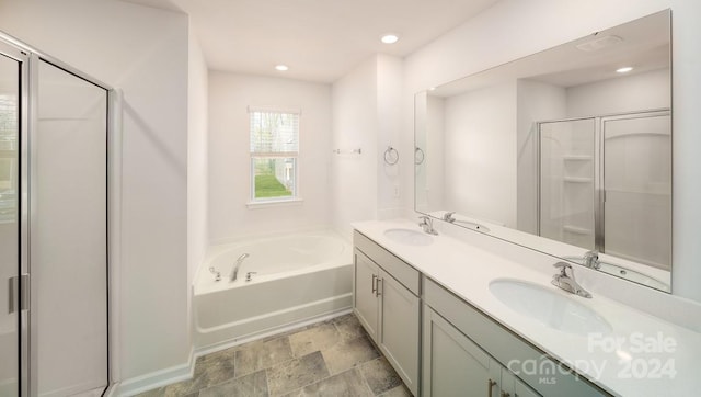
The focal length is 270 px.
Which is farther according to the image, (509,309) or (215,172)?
(215,172)

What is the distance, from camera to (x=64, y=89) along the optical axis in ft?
4.83

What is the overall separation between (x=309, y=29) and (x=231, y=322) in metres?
2.50

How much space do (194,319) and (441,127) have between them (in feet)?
8.30

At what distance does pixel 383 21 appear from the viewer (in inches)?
79.0

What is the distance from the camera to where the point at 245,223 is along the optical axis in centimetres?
345

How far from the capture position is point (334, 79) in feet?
11.4

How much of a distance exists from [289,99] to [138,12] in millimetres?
1849

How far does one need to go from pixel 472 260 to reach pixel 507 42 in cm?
139

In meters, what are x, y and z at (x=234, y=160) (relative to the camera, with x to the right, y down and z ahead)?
(-1.44, -0.47, 3.35)

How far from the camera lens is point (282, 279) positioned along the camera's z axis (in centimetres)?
244

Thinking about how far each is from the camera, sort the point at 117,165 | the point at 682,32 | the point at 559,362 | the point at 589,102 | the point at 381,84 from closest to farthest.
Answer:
1. the point at 559,362
2. the point at 682,32
3. the point at 589,102
4. the point at 117,165
5. the point at 381,84

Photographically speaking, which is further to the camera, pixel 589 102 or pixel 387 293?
pixel 387 293

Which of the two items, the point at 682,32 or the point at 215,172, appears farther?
the point at 215,172

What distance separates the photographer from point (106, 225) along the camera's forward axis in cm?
171

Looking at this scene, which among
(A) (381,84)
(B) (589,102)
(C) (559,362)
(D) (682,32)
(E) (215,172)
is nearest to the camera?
(C) (559,362)

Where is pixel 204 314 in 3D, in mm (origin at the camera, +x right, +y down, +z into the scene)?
(-1189, 940, 2178)

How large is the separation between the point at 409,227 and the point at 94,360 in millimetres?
2387

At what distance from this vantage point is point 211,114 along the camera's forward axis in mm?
3180

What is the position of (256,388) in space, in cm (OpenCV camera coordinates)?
(-62, 127, 178)

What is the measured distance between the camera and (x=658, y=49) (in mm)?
1086

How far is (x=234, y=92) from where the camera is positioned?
3.25 m

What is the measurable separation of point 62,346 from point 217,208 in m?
1.87
